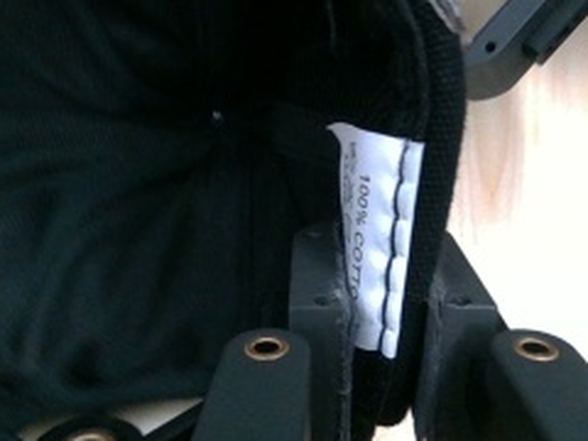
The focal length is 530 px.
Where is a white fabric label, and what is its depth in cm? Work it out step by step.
Position in the image: (380, 167)
Opposite edges: (377, 134), (396, 339)
Apparent size = √((396 - 377)² + (339 - 134)²) = 206 px
Actual size ≈ 3.1 cm
Distance from the camera = focal length · actual size / apparent size = 530 · 3.1 / 206 = 8.0 cm
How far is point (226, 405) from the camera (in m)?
0.061
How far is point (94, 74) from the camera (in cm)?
18.2
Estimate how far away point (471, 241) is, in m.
0.194
